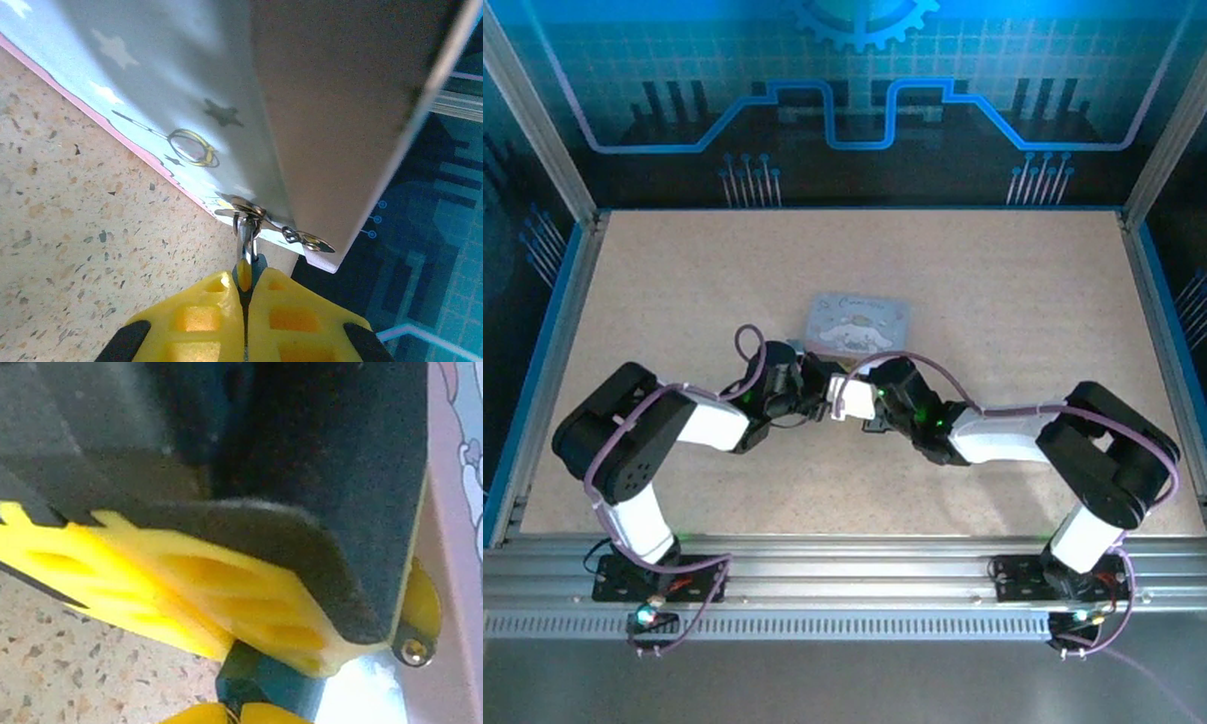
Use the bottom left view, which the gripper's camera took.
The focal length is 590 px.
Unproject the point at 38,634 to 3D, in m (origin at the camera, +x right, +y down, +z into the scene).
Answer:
(-0.046, 0.021, 0.135)

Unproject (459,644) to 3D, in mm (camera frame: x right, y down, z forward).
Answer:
(39, 18, 109)

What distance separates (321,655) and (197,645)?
0.03m

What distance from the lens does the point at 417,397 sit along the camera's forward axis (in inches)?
2.91

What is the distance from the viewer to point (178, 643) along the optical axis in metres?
0.10

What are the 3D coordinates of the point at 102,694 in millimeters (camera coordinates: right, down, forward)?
(-33, 36, 142)

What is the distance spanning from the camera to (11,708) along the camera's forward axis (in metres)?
0.13

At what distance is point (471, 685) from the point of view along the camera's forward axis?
0.11 metres

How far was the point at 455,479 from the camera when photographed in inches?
4.65

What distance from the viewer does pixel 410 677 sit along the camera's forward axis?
112mm

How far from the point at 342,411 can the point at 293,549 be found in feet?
0.05

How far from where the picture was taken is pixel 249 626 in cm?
8.2

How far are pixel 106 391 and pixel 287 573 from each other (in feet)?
0.09

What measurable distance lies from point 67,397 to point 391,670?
0.295 feet

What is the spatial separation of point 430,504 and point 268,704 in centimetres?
5.0

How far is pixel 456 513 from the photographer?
4.57 inches

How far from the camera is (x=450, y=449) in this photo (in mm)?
120
